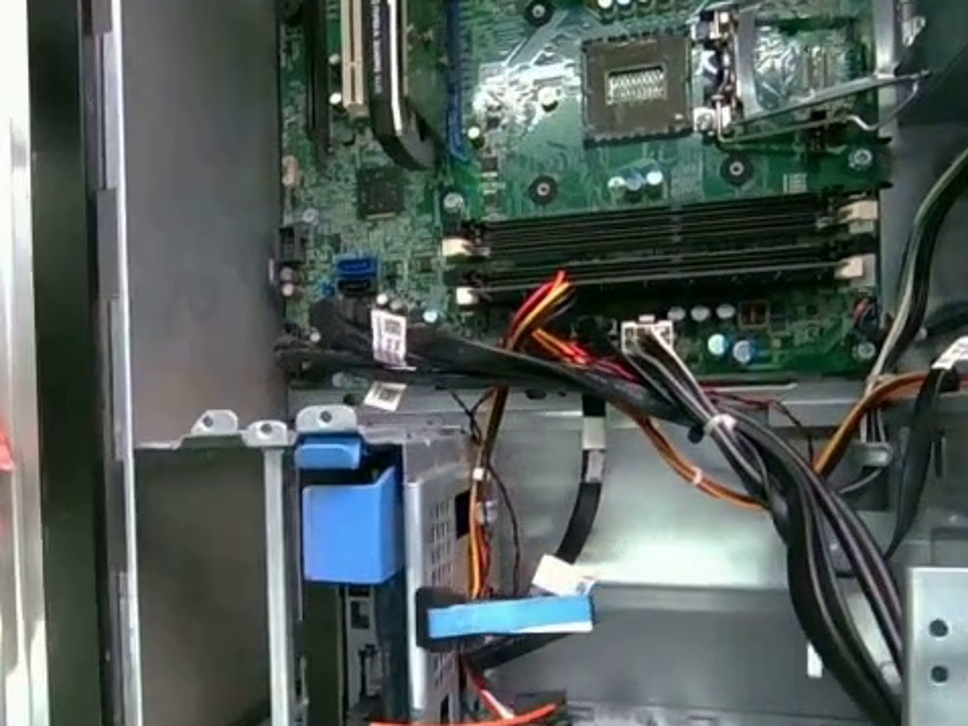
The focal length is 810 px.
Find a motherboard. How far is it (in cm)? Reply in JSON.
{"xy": [512, 112], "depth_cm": 33.7}
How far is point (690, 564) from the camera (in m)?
0.34
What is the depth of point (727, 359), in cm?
31.4
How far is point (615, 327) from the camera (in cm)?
31.9
